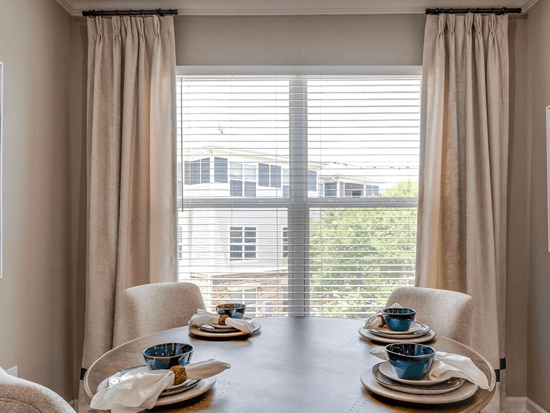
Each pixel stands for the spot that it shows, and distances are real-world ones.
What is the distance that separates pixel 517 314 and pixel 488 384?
206 cm

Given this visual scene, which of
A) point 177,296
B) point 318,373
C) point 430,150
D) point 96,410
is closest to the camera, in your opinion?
point 96,410

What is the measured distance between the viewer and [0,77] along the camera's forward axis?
94.1 inches

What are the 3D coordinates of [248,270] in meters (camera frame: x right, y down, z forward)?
(-0.16, 0.42, 3.16)

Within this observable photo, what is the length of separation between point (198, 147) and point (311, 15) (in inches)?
43.3

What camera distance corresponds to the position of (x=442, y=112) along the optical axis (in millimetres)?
2933

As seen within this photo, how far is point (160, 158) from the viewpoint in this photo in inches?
119

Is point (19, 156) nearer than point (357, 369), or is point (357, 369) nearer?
point (357, 369)

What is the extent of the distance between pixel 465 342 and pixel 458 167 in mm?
1297

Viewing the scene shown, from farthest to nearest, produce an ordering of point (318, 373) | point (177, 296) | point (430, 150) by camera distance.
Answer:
point (430, 150), point (177, 296), point (318, 373)

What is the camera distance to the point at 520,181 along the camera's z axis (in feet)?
9.86

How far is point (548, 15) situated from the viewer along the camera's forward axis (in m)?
2.79

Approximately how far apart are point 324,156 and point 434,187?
0.73 meters

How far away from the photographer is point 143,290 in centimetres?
233

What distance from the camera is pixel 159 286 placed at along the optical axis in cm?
242

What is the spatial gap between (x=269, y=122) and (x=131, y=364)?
2044mm

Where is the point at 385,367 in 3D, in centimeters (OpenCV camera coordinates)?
(31, 44, 130)

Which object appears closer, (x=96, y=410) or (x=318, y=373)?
(x=96, y=410)

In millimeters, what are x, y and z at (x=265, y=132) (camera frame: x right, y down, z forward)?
(-49, -478, 3198)

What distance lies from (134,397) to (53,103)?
2.37 metres

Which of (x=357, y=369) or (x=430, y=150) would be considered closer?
(x=357, y=369)

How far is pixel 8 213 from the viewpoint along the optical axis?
246 cm

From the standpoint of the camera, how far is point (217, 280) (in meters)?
3.16
